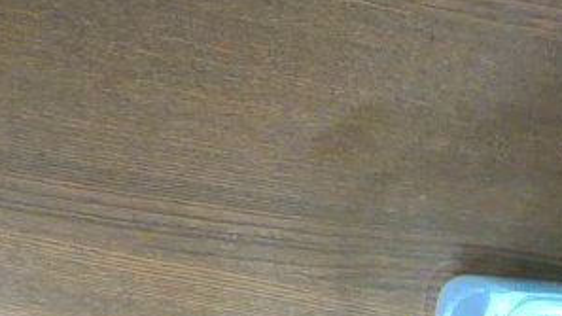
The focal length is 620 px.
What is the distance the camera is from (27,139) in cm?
35.5

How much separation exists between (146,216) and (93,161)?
0.152 ft

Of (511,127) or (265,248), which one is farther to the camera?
(511,127)

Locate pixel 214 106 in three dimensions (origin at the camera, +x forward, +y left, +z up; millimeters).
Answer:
(373, 41, 31)

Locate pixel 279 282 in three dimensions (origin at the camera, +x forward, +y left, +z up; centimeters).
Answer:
(38.0, 0.3, -7.6)

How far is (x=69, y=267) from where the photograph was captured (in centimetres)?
35.9

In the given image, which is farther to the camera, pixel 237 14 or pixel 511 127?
pixel 511 127

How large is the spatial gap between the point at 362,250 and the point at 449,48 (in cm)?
13.7

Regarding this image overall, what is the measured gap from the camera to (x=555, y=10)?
0.409 meters

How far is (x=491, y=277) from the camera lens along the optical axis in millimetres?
401

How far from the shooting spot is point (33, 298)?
13.99 inches

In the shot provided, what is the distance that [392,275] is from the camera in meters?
0.392

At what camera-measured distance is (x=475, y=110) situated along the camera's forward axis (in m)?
0.400

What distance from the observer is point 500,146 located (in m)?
0.403

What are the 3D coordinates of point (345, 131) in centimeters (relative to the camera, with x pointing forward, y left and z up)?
(38.7, -3.8, 1.6)

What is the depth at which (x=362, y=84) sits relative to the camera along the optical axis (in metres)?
0.389

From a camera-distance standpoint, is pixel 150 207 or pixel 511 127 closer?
pixel 150 207

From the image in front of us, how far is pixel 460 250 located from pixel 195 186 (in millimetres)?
168

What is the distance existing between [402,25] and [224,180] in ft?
0.481

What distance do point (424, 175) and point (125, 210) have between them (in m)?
0.185

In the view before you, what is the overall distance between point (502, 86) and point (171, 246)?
0.749 ft
